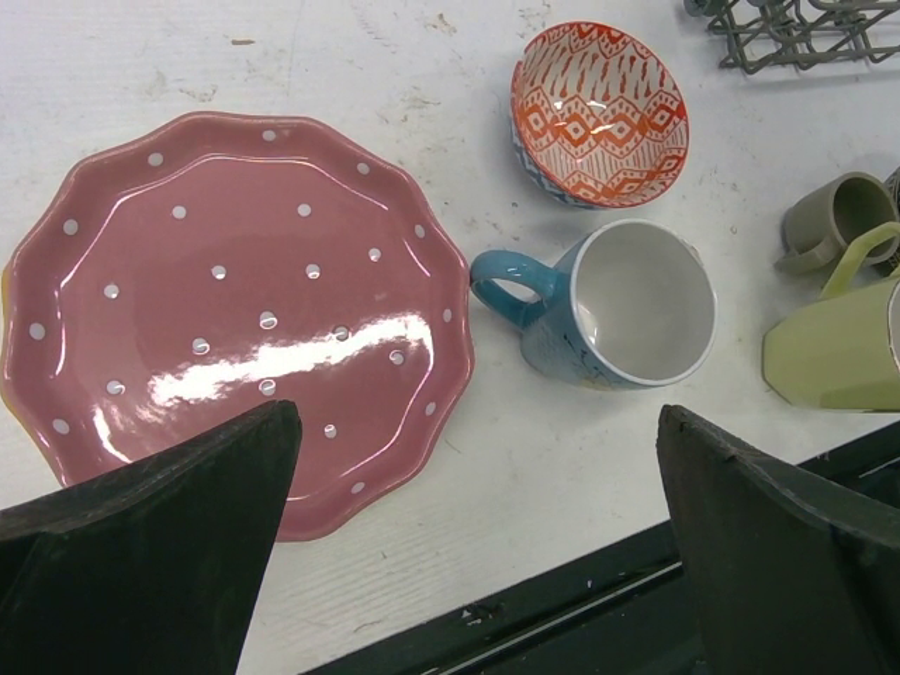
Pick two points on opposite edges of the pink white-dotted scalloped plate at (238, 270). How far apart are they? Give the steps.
Actual size: about 19.8 cm
Edges: (12, 258), (470, 373)
Size in pixels = sqrt((470 - 12)^2 + (373 - 258)^2) = 472 px
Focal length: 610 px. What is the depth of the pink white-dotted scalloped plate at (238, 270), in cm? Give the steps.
Distance = focal length * actual size / size in pixels = 610 * 19.8 / 472 = 25.6 cm
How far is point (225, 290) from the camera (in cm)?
28.0
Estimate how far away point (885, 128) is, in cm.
52.1
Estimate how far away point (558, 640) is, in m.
0.361
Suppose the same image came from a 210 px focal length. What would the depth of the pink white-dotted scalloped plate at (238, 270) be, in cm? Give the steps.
Distance = focal length * actual size / size in pixels = 210 * 19.8 / 472 = 8.8 cm
